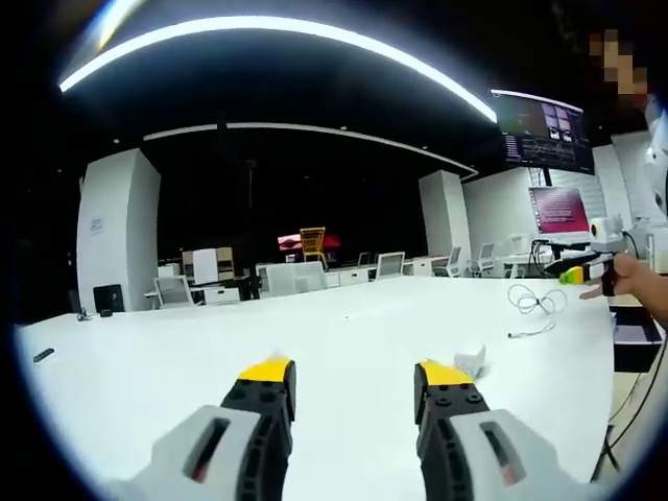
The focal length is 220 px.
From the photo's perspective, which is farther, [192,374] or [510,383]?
[192,374]

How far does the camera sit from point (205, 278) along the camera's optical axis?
2004mm

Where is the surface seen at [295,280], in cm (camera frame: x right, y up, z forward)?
(-40.5, -17.1, 161.4)

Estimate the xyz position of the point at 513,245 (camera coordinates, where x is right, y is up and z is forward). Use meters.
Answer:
(1.876, 0.133, 2.034)

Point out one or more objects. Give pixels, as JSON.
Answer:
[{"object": "cable", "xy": [534, 303]}]

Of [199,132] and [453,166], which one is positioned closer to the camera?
[199,132]

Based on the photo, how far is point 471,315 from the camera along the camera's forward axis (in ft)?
1.49

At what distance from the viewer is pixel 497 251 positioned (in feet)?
12.59

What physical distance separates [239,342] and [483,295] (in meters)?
0.71

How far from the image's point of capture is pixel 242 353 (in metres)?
0.38

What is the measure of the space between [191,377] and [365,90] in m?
2.80

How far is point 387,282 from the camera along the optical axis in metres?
1.28

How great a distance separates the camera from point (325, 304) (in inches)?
32.96

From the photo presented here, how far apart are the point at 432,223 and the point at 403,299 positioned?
3.92 meters

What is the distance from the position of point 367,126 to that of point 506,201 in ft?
10.85

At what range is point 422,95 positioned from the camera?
2102 millimetres

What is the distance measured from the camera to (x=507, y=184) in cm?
363.7

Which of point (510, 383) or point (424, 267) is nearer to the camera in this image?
point (510, 383)
